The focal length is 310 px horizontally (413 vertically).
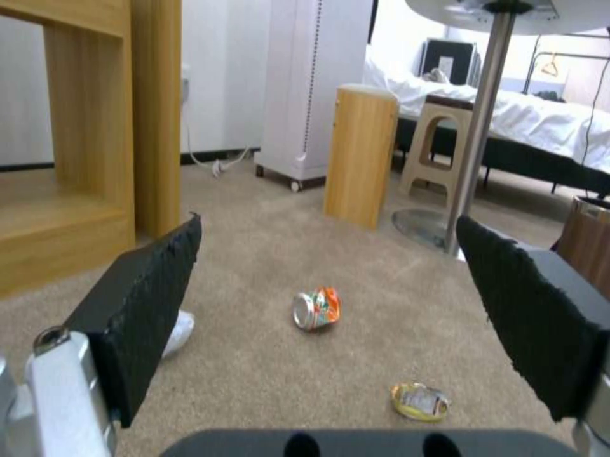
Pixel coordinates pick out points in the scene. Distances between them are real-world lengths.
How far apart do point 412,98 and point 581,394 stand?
2.333m

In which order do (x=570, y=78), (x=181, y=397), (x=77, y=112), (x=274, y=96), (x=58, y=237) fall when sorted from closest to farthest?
(x=181, y=397)
(x=58, y=237)
(x=77, y=112)
(x=274, y=96)
(x=570, y=78)

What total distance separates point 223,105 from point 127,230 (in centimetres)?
107.8

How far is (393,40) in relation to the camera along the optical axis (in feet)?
13.654

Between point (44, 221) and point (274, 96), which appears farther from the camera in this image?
point (274, 96)

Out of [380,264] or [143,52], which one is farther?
[380,264]

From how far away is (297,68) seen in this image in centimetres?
131.7

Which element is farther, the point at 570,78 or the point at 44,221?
the point at 570,78

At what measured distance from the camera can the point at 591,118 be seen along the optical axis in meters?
1.657

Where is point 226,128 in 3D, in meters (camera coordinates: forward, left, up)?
(1.755, 0.443, 0.424)

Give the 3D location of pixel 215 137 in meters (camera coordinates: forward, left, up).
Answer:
(1.701, 0.492, 0.374)

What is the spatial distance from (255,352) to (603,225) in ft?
2.937

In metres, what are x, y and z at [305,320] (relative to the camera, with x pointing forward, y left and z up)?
(0.615, -0.003, -0.139)

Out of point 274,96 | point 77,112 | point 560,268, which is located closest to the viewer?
point 560,268

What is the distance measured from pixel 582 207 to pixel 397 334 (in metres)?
0.634

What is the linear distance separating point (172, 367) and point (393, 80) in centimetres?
215.6

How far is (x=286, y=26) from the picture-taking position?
51.37 inches

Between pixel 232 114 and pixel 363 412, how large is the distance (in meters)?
1.545

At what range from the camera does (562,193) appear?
2.857 metres

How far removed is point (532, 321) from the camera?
8.4cm

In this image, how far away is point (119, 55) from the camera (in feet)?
2.141

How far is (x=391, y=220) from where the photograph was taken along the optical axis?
1328 mm

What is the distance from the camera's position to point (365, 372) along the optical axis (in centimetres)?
56.0
